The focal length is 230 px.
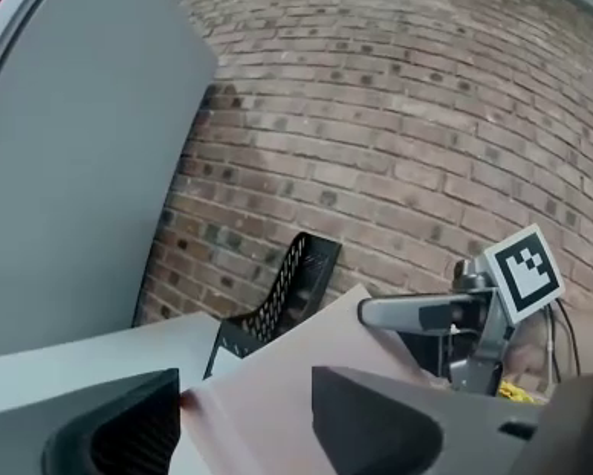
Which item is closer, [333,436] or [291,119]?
[333,436]

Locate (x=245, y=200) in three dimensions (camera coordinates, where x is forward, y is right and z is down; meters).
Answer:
(0.614, -0.136, -0.101)

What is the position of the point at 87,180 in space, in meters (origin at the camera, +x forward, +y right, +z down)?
(0.353, -0.422, -0.131)

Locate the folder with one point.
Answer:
[262, 445]

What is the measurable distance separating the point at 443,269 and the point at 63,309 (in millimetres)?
880

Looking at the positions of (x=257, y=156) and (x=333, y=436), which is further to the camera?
(x=257, y=156)

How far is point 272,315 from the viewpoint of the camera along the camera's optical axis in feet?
1.62

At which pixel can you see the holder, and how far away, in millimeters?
(277, 300), 495 millimeters

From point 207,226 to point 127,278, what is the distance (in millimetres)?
277

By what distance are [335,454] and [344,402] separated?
0.074 ft

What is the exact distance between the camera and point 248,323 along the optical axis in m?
0.40

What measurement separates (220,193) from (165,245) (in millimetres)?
251

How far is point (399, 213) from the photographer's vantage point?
53.5 cm

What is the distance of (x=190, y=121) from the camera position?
592 mm

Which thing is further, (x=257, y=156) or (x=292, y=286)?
(x=257, y=156)

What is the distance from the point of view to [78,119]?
0.971 feet

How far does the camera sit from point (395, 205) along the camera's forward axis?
538 millimetres

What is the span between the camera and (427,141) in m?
0.54

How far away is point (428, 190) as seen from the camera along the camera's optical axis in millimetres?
528
